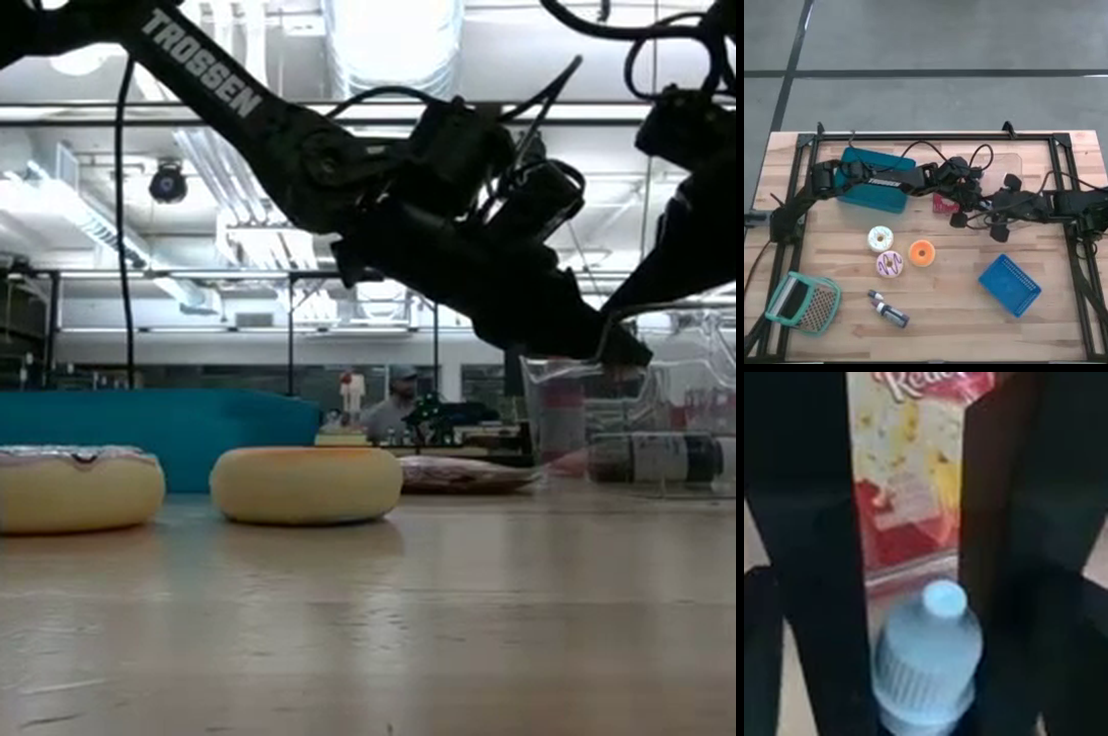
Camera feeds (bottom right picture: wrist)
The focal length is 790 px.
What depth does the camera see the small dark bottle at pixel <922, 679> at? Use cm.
11.2 cm.
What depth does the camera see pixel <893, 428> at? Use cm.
24.2 cm.
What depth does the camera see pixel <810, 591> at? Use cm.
11.0 cm.
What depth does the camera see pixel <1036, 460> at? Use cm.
10.7 cm.
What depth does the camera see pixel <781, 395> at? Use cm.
9.6 cm.
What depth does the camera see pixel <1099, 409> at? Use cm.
10.3 cm.
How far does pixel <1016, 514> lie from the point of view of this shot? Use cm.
11.1 cm.
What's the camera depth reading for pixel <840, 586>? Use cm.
11.0 cm.
